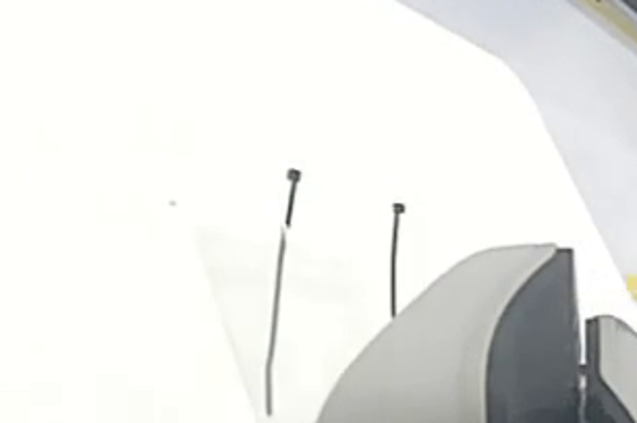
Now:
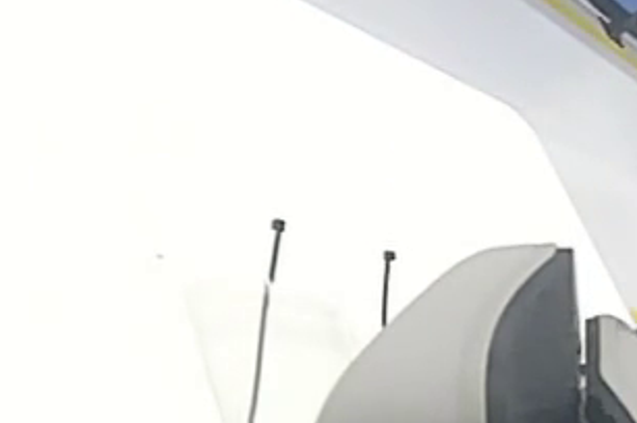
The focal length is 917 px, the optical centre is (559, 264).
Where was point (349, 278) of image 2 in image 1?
[358, 234]
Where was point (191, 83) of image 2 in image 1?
[180, 30]
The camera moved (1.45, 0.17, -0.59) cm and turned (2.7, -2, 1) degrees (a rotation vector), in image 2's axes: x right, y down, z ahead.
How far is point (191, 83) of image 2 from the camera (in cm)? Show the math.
In image 1: (180, 30)
Lens distortion: small
Corrected for the turn = (180, 30) rotated by (-2.7, 2, -1) degrees = (217, 85)
Disparity in x = 217 − 191 = 26 px
Pixels from centre = 217 − 559 = -342 px
Depth = (focal length × move right − pixels from centre × move ahead) / disparity = (917 × 1.45 − (-342) × (-0.59)) / 26 = (1329.65 − 201.78) / 26 = 1127.87 / 26 = 43.4 cm
